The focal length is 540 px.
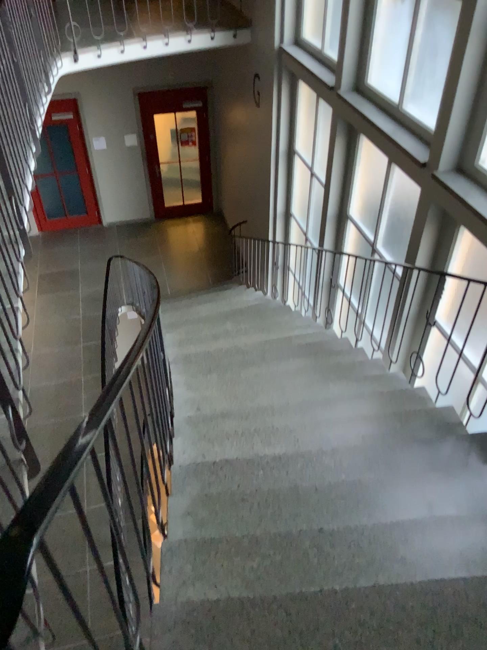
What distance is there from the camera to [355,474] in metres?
2.46

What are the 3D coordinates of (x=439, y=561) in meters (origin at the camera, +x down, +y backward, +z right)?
(0.83, -1.84, 0.67)

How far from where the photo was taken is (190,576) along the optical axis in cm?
182

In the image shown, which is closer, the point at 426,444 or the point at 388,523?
the point at 388,523

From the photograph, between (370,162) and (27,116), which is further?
(370,162)

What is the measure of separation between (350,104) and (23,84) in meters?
2.62

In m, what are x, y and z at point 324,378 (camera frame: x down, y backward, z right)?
(0.43, -3.85, 0.59)

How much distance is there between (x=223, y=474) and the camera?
2564 millimetres

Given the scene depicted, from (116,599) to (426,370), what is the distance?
2968 mm

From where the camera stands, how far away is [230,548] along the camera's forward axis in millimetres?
1969

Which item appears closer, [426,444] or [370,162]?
[426,444]

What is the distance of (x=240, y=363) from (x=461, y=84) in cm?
248

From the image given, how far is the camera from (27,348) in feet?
7.29

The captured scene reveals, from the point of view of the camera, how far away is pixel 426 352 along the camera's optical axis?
374 centimetres

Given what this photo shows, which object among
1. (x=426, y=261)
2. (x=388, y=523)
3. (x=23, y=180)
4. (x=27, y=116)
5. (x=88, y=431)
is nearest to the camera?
(x=88, y=431)

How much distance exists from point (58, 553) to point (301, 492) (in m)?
1.54

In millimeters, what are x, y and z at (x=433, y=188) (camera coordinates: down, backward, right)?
(-845, -3488, 1243)

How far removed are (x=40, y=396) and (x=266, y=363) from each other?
2.58m

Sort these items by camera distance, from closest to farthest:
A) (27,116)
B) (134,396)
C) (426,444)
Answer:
(134,396), (426,444), (27,116)

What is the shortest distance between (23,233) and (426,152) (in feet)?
8.68

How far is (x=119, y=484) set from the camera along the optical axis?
1.39 m

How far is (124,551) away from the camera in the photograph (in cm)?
136

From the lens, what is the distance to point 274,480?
2.48 meters
